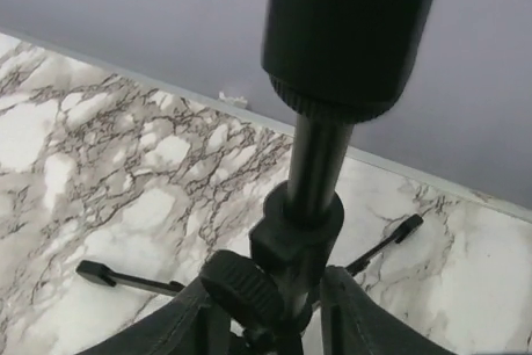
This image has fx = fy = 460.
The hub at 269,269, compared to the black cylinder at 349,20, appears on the left side in the image.
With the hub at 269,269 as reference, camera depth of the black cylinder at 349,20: closer.
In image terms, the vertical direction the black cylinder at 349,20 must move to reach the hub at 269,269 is down.
